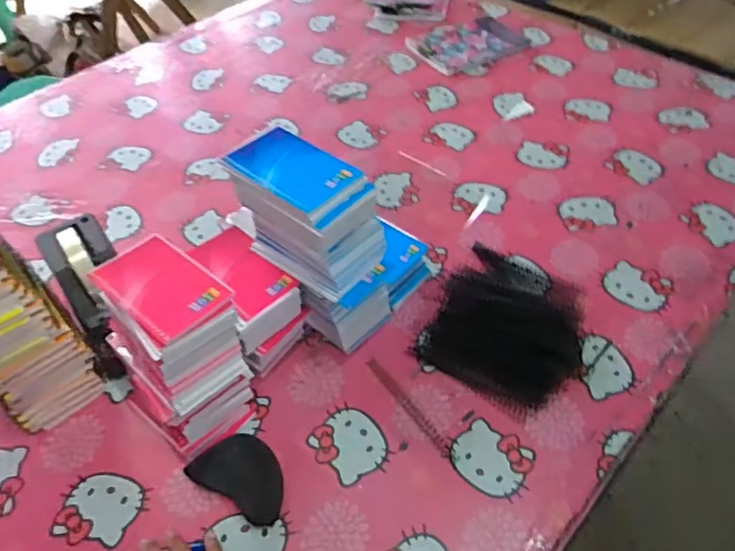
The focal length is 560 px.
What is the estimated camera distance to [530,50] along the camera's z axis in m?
1.14

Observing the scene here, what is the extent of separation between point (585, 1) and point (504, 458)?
195.0 cm

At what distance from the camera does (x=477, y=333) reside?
0.65 m

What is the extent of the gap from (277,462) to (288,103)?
699mm

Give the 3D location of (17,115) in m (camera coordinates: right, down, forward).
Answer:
(-0.664, -0.303, 1.064)

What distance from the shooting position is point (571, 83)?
3.479 ft

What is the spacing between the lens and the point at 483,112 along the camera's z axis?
100.9 centimetres

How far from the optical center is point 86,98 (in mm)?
1101

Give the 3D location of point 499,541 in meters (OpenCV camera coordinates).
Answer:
(0.128, 0.258, 0.545)

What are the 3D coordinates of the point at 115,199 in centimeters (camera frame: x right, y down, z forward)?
(-40.2, -12.2, 89.7)

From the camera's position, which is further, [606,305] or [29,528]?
[606,305]

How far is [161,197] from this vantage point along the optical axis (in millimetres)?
889

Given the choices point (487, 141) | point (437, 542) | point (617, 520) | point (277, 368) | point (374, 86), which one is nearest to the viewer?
point (437, 542)

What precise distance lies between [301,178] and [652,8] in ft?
6.05

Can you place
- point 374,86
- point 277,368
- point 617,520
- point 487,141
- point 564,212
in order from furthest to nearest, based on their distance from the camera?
point 617,520 → point 374,86 → point 487,141 → point 564,212 → point 277,368

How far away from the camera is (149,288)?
542 mm

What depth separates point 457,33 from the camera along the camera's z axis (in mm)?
1182

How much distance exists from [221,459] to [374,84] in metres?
0.77

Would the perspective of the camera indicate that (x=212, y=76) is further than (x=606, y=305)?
Yes

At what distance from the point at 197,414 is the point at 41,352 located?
0.17m

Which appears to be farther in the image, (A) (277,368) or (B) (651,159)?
(B) (651,159)

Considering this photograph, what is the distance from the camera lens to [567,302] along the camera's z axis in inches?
27.85

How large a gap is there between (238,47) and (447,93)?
0.47 meters
